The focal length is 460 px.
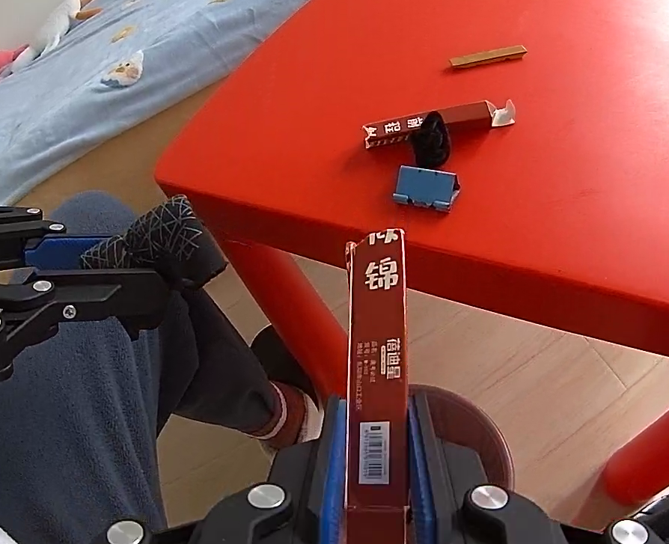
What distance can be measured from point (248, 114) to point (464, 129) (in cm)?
17.9

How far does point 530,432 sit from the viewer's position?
586 mm

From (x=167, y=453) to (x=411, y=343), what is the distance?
18.77 inches

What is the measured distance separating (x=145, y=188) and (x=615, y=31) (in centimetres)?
73.2

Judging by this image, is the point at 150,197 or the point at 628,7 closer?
the point at 628,7

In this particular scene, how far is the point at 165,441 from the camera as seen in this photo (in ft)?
2.502

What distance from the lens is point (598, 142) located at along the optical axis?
0.235 m

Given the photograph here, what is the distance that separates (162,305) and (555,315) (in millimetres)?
186

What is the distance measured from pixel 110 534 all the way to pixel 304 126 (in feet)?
0.983

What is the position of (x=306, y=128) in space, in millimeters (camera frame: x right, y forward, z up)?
(-21, 321, 103)

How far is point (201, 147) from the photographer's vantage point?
13.83 inches

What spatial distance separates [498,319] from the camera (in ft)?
2.291

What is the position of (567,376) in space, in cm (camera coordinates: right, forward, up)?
(34.5, 61.1, -15.3)

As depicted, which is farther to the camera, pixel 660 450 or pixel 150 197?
pixel 150 197

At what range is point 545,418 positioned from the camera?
23.15 inches

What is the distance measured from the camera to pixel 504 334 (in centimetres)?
68.3

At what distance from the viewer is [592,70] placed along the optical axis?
274 millimetres

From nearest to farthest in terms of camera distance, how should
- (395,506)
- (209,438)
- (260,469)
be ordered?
1. (395,506)
2. (260,469)
3. (209,438)

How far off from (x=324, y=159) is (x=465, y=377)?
482 millimetres

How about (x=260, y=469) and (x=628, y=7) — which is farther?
(x=260, y=469)

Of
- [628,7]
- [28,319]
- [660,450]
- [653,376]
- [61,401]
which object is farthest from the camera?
[653,376]

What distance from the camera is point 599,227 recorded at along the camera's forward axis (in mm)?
204

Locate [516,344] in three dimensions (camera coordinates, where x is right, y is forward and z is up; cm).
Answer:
(28.0, 66.6, -11.1)
